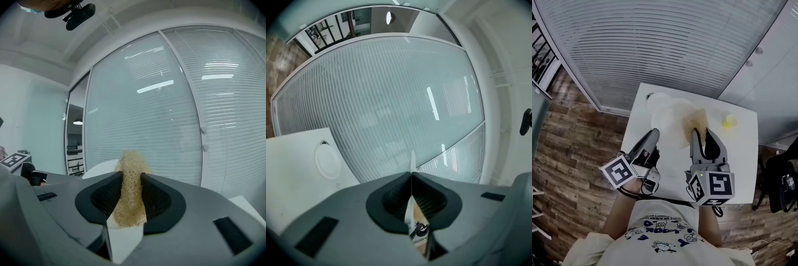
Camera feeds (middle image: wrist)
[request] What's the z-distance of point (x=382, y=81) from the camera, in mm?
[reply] 438 mm
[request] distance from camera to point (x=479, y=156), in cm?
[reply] 83.5 cm
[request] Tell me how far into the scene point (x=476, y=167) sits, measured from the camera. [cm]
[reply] 85.8 cm
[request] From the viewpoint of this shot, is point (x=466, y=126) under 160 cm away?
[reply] Yes
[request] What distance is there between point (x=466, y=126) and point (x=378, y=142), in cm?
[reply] 86.3 cm
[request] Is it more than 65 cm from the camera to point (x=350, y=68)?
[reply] No
